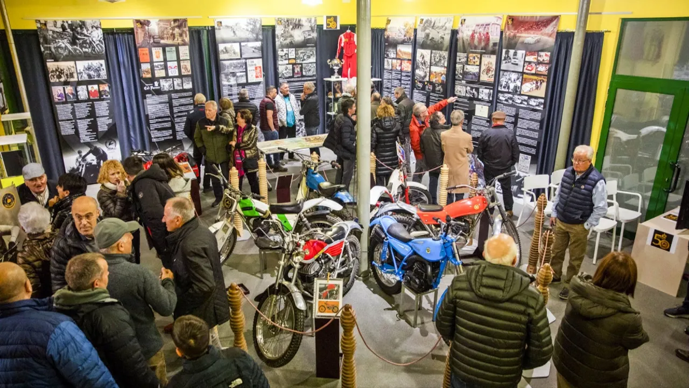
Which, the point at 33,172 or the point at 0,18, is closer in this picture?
the point at 33,172

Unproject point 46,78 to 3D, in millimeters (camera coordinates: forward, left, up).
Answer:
(7434, 4525, 1750)

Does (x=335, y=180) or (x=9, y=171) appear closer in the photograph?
(x=9, y=171)

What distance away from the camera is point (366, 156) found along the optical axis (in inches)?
194

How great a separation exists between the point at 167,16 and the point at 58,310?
7174mm

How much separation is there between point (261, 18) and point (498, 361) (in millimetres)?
7934

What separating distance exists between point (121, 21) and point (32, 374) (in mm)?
7064

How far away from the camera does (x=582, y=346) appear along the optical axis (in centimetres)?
284

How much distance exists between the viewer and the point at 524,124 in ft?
22.8

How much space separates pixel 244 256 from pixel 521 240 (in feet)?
11.3

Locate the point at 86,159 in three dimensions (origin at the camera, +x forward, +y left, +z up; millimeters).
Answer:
(7852, 4133, 547)

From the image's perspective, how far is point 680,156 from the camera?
567 centimetres

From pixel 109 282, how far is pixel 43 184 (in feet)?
7.80

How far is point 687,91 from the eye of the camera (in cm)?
545

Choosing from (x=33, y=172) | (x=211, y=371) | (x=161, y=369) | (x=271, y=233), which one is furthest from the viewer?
(x=271, y=233)

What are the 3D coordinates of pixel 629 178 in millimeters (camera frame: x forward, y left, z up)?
(6258, -3638, 203)

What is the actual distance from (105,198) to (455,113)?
4056mm

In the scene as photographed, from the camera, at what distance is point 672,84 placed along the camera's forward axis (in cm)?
559

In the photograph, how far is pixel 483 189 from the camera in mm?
5137

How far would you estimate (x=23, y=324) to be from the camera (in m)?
2.27

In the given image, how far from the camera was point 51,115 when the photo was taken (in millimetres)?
7633

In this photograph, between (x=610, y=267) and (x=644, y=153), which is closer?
(x=610, y=267)

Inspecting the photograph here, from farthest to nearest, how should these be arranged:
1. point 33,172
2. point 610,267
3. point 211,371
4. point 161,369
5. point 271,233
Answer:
1. point 271,233
2. point 33,172
3. point 161,369
4. point 610,267
5. point 211,371
